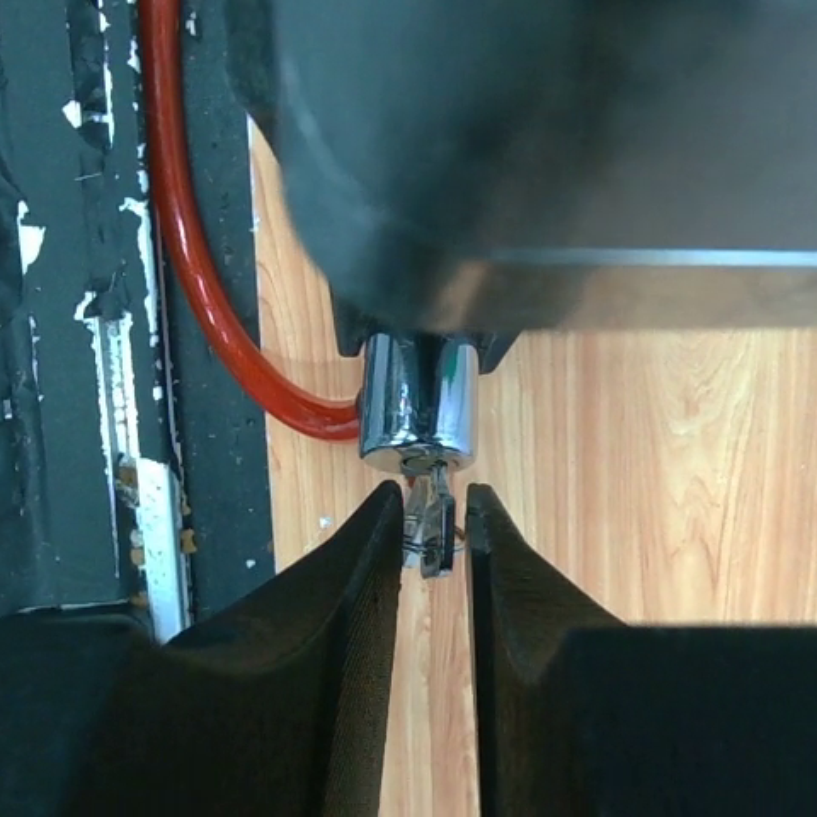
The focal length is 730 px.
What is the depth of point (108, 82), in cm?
23.3
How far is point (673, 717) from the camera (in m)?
0.031
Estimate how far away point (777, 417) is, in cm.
31.5
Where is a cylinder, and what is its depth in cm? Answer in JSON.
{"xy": [421, 366], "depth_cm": 14.6}
